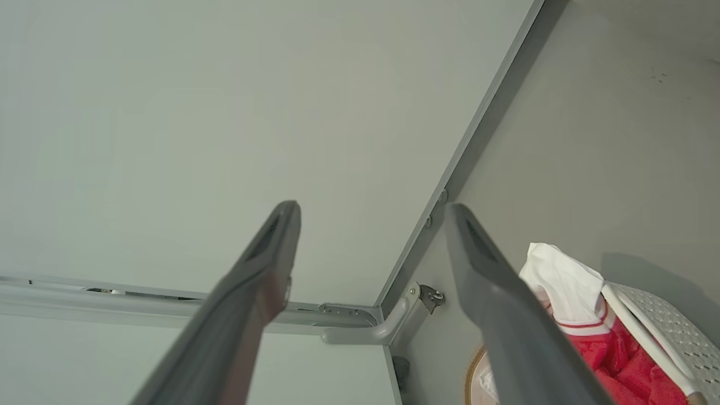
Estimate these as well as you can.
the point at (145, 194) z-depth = 74 cm
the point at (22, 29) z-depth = 52 cm
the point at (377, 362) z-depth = 91 cm
